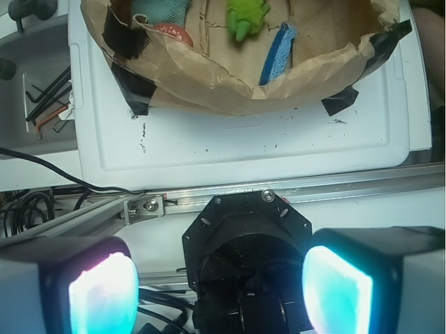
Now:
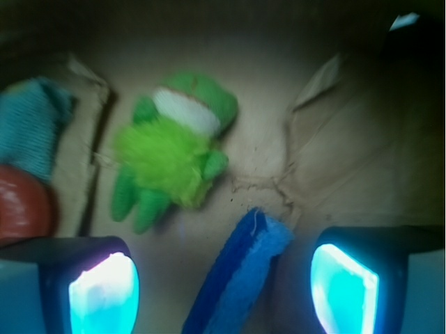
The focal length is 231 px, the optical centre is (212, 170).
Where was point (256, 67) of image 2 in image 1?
out of view
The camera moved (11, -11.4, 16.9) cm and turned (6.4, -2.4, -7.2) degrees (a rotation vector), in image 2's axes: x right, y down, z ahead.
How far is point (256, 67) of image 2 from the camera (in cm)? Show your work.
In image 1: out of view, so can't triangulate
Estimated depth: about 12.4 cm
